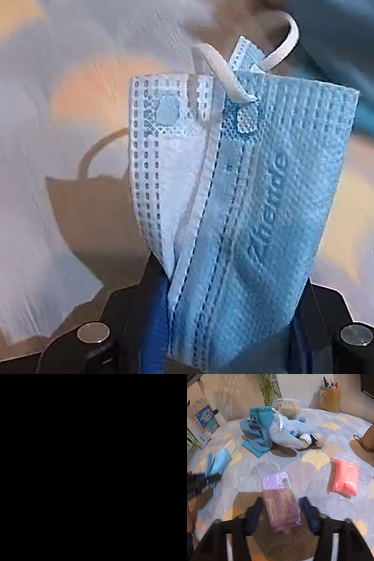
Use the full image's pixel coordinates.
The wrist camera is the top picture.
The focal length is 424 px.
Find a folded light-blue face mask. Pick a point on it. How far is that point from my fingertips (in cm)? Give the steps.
Where the fingertips would meet: pixel (221, 254), depth ≈ 13.1 cm
Folded light-blue face mask: pixel (241, 194), depth ≈ 9.3 cm
Ahead = object depth − fingertip depth = 9.3 − 13.1 = -3.8 cm
Right of the fingertips ≈ 0.5 cm
Down from the fingertips ≈ -2.4 cm
Total distance = √(ahead² + right² + down²) = √((-3.8)² + 0.5² + (-2.4)²) = 4.5 cm
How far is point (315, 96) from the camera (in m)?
0.090
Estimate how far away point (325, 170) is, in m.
0.088
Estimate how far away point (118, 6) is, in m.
0.201
